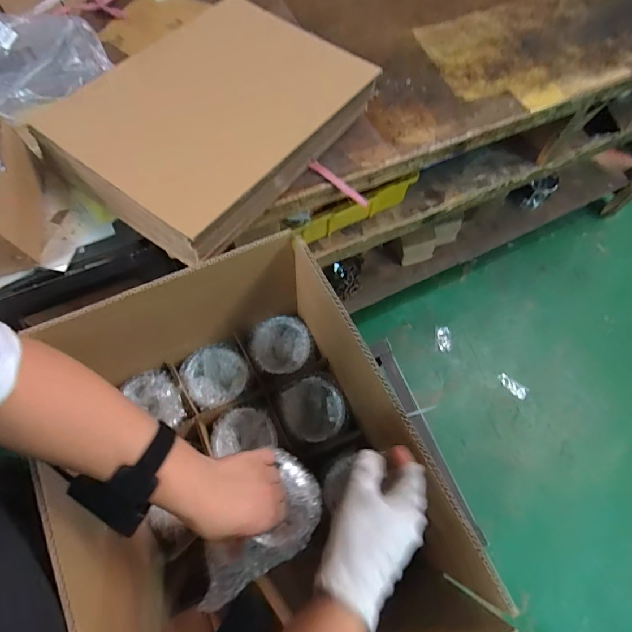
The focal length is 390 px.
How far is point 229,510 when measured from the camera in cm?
35.2

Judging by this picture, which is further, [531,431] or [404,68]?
[531,431]

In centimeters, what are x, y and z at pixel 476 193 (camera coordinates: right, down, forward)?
(37.1, -28.4, 89.7)

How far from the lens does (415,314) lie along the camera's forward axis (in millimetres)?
1377

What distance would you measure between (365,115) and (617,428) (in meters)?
1.241

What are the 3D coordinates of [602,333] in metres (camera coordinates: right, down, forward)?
(1.038, 0.062, 1.400)

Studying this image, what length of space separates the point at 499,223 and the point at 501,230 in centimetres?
2.7

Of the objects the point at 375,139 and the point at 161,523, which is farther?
the point at 375,139

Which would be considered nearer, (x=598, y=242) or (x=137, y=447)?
(x=137, y=447)

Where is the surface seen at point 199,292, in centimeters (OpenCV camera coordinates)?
(-15.4, -3.1, 51.3)

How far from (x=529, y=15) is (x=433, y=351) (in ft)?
3.004

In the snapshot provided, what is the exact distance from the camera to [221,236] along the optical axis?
0.530 meters

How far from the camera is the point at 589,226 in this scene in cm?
155.6

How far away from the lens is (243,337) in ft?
2.157

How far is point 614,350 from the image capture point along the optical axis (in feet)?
4.517

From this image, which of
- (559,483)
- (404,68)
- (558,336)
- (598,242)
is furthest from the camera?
(598,242)

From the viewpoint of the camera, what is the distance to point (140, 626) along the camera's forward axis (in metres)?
0.413

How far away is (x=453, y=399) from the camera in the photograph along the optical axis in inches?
50.13

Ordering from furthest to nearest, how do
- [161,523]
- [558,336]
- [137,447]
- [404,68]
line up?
[558,336] → [404,68] → [161,523] → [137,447]

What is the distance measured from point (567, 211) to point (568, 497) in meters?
0.932

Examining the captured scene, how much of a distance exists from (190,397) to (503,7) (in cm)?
99.2

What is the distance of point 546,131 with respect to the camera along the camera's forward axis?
2.790 ft

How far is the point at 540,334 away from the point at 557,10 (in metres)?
0.946
